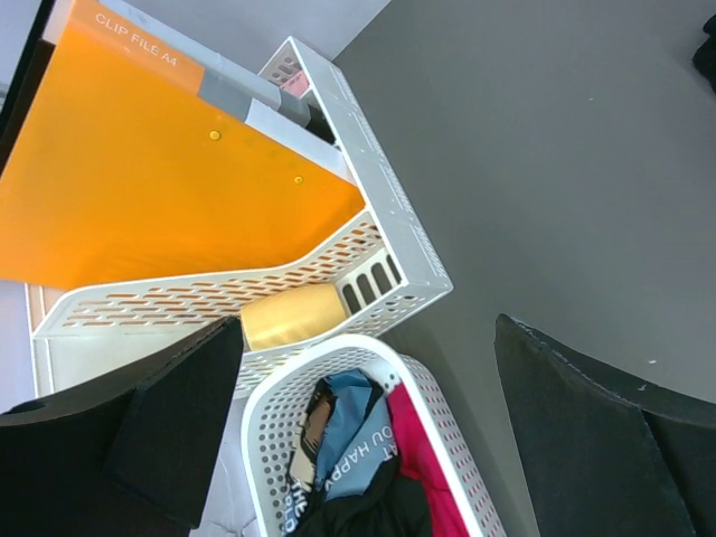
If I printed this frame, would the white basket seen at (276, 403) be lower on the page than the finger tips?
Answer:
Yes.
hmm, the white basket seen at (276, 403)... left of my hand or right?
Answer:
Easy: left.
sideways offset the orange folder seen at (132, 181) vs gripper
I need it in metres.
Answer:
Approximately 0.193 m left.
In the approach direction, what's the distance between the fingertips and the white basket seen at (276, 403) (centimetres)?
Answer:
11.7 cm ahead.
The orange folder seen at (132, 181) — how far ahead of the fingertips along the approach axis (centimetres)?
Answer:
About 20.1 cm.
